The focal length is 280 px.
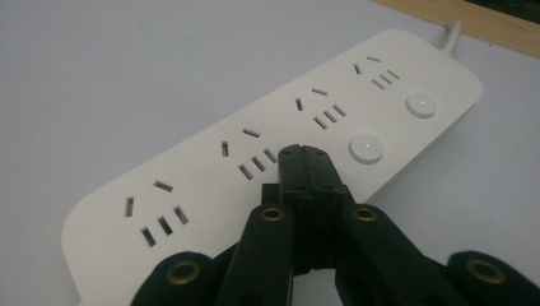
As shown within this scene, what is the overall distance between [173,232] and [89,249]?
2.8 centimetres

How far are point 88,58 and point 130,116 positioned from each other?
0.064m

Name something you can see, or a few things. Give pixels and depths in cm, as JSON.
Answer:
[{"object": "power strip", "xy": [210, 185], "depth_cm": 11.0}]

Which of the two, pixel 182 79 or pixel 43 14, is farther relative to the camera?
pixel 43 14

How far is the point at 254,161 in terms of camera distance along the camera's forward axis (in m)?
0.120

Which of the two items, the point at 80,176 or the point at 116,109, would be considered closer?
the point at 80,176

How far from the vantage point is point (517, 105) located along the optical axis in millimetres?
188

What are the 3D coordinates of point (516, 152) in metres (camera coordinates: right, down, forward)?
(0.151, -0.001, 0.168)

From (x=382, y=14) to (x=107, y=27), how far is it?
0.222 metres

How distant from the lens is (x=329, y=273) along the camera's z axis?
11.8 cm

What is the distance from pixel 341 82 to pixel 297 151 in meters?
0.063

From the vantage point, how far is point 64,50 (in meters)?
0.189

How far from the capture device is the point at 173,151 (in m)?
0.117

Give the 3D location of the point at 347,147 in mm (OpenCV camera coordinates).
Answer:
(35, -3, 124)

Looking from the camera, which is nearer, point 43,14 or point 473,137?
point 473,137

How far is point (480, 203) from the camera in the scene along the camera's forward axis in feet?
0.485

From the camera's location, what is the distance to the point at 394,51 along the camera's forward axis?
0.157 meters

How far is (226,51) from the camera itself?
19.9 cm
